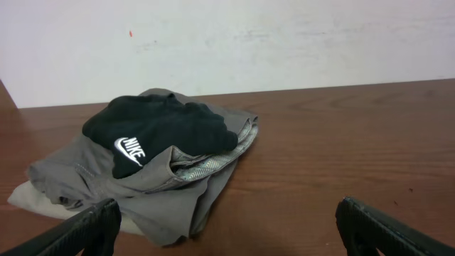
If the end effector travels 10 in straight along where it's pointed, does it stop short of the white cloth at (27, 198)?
Nope

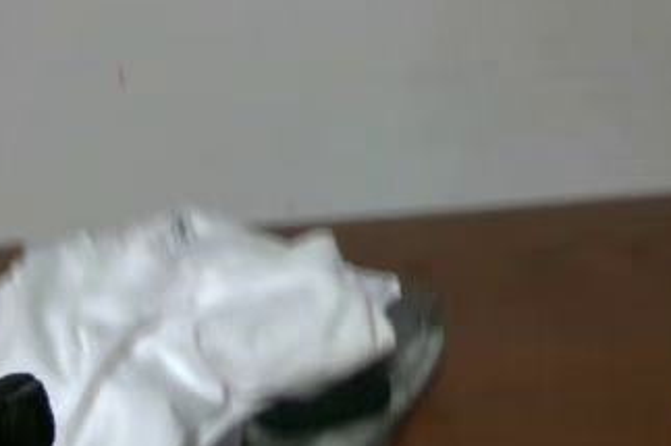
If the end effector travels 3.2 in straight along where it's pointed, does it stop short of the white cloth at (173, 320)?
Yep

